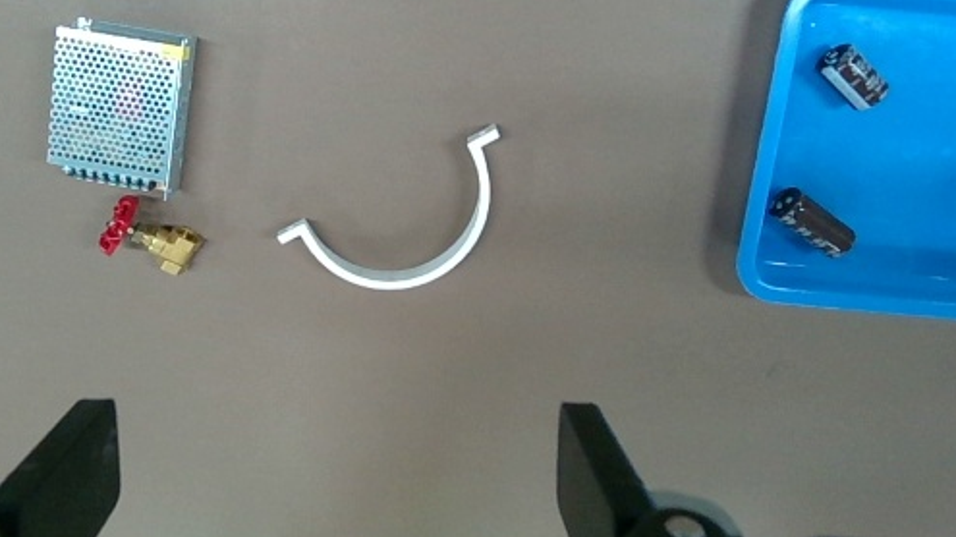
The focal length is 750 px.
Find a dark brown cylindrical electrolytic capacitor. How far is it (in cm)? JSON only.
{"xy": [792, 205], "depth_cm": 58.7}
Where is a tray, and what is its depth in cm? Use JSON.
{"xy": [904, 167], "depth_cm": 60.6}
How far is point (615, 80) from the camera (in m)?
0.601
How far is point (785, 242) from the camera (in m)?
0.619
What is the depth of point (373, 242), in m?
0.635
